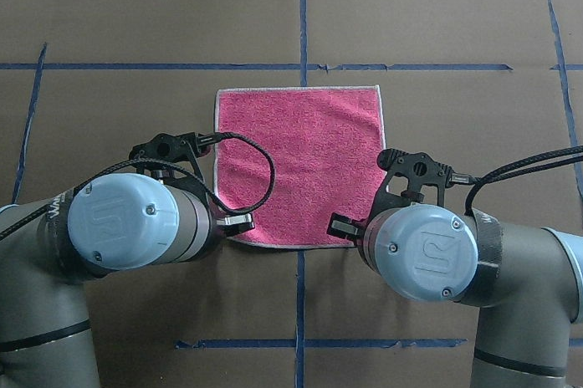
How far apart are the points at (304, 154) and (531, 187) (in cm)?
32.7
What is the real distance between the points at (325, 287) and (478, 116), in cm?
33.6
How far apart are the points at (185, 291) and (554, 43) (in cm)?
66.7
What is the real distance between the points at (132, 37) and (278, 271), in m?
0.429
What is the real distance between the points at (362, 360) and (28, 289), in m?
0.428
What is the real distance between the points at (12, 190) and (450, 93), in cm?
65.0
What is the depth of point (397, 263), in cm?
46.0
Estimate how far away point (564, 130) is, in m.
0.863
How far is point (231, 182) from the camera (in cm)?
83.0
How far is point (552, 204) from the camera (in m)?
0.823
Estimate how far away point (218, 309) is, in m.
0.768
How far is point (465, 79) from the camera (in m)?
0.893
